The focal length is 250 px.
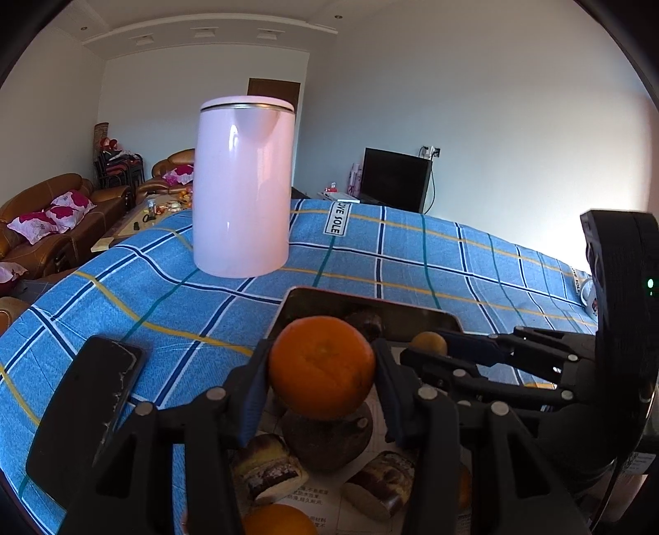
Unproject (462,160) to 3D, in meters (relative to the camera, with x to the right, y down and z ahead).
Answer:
(0.907, -0.788, 1.313)

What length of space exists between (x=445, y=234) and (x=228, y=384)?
44.5 centimetres

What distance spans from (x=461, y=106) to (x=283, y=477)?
1904mm

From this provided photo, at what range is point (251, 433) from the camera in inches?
2.75

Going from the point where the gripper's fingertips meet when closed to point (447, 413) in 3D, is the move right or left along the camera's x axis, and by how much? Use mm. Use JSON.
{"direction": "right", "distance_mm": 39}

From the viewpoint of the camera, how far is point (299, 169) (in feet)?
12.992

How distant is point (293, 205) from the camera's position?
0.447m

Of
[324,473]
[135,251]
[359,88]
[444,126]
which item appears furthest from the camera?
[359,88]

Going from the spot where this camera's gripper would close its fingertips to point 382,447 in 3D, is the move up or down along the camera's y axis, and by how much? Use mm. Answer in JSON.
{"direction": "down", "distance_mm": 73}

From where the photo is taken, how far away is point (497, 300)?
32.5 centimetres

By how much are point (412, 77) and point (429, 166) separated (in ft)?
3.019

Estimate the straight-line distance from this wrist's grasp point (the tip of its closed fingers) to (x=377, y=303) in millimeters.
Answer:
90

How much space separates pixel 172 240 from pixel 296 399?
32.0 cm

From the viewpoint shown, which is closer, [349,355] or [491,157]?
[349,355]

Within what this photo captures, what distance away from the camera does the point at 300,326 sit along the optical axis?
101 mm

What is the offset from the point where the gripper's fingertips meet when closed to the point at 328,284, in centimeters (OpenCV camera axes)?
(0.7, -3.1, 17.2)

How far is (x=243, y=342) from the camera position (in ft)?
0.660

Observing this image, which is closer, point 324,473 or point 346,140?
point 324,473

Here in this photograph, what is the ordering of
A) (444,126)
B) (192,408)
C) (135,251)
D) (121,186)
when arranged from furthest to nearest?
1. (121,186)
2. (444,126)
3. (135,251)
4. (192,408)

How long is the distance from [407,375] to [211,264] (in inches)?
10.58

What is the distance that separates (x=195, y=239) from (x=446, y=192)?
166.6cm

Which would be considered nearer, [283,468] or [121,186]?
[283,468]

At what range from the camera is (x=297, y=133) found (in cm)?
385.4

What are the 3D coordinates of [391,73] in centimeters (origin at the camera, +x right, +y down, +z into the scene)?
(62.8, -190.1, 164.1)

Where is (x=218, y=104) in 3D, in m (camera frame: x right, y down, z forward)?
(-0.109, -0.188, 0.201)

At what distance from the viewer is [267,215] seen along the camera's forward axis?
28.4cm

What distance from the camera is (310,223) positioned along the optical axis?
1.380 ft
